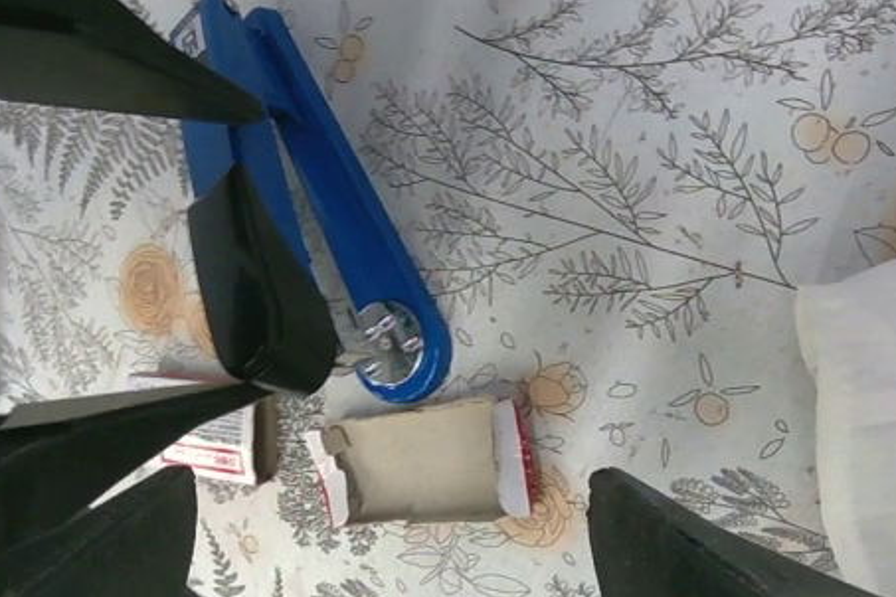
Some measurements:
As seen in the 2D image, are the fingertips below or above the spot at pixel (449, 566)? above
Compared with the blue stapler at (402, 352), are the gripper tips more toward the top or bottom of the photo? bottom
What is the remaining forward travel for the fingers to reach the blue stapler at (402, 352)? 93 millimetres
